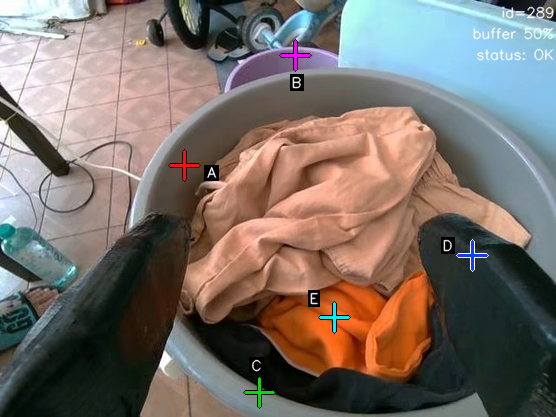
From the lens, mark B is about 90.7 cm away.
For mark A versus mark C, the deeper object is mark A.
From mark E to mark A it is 18.7 cm.
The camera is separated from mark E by 26.0 cm.
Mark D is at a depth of 7.4 cm.
